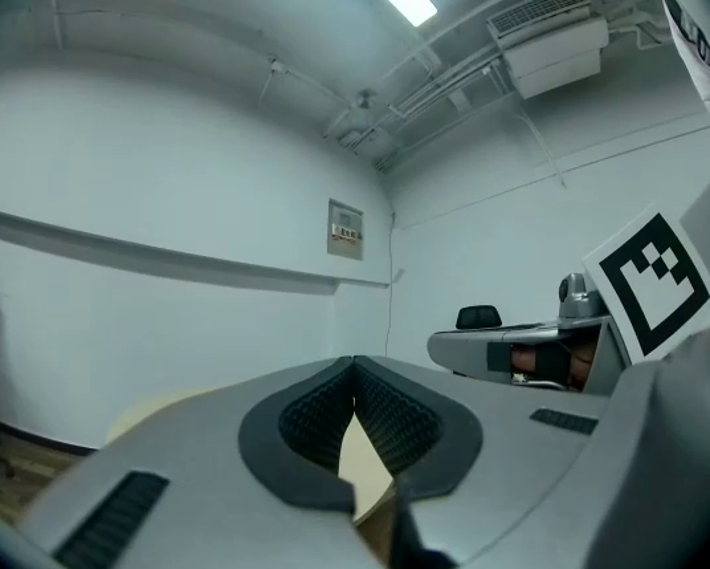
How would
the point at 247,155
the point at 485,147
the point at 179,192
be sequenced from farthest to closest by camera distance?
the point at 485,147, the point at 247,155, the point at 179,192

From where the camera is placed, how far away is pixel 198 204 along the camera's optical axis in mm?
952

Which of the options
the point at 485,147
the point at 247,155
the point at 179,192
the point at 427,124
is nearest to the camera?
the point at 179,192

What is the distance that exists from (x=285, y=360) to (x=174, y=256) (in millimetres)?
1039

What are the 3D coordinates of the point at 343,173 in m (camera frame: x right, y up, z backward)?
(-0.107, 1.118, -1.816)

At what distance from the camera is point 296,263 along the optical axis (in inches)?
55.01

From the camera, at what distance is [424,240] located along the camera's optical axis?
6.216 ft

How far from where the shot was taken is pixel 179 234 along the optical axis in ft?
2.893

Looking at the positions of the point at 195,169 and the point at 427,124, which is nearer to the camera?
the point at 195,169

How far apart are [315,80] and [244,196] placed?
124.0 centimetres

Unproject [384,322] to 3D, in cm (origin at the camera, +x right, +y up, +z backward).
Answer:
(30.4, -39.5, -203.1)

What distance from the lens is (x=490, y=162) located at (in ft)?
4.621

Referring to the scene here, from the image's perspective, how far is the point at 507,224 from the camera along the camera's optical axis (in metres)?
1.344

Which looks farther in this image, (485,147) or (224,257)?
(485,147)

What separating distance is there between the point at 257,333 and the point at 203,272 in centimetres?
54.8

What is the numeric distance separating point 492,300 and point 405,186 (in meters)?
1.494

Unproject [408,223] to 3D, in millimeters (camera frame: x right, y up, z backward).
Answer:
(579, 645, -2033)

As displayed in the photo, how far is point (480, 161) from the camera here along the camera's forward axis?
1480 millimetres

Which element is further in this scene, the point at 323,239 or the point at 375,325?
the point at 375,325

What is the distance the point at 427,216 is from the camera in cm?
188.2

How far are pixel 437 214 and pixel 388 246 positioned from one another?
61.8 cm

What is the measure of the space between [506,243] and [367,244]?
1.225 meters

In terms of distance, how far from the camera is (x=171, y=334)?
920mm
